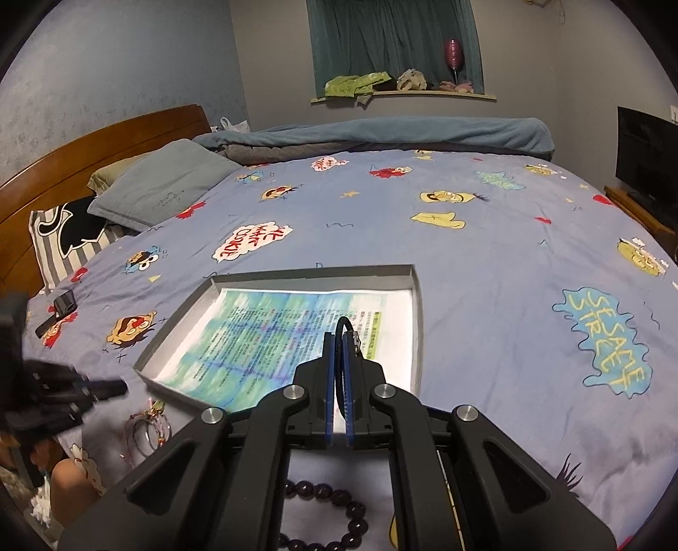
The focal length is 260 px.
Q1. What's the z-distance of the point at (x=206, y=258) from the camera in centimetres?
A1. 47.5

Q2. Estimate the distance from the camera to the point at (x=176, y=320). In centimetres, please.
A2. 30.0

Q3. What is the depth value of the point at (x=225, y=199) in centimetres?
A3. 78.3

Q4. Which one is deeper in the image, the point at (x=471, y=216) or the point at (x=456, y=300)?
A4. point at (x=471, y=216)

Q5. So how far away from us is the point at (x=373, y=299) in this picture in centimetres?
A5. 29.5

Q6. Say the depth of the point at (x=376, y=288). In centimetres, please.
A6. 30.4

